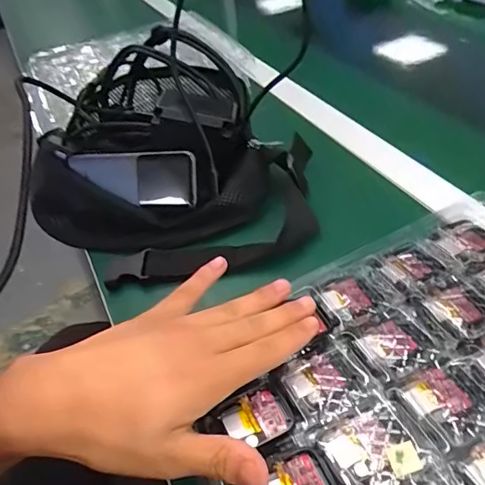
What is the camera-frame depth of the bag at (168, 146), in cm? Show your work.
Opposite edges: (119, 50), (309, 240)
Real size across the line of sight ≈ 27.1 cm
Apparent size = sqrt((309 - 119)^2 + (240 - 50)^2) = 269 px
Focal length ≈ 460 px
Distance = focal length * real size / apparent size = 460 * 27.1 / 269 = 46.3 cm
